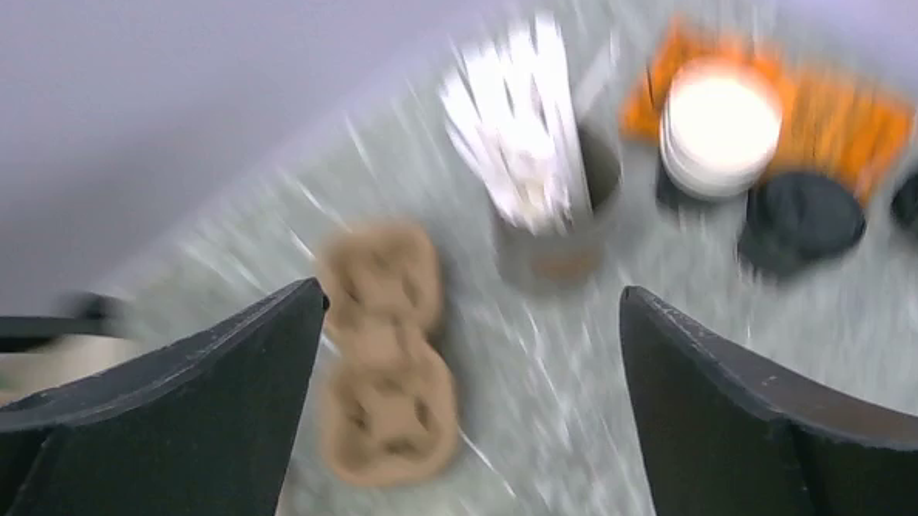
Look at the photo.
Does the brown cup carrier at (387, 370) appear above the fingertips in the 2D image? No.
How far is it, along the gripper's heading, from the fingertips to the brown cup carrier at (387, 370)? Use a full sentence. Counting only the direction the gripper points, the brown cup carrier at (387, 370) is ahead of the jaw tips by 14.1 centimetres.
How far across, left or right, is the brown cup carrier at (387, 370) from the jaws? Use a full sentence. Taken left-right from the claw, the brown cup carrier at (387, 370) is located 8.2 centimetres left.
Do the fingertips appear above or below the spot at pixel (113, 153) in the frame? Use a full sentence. The fingertips appear below the spot at pixel (113, 153) in the frame.
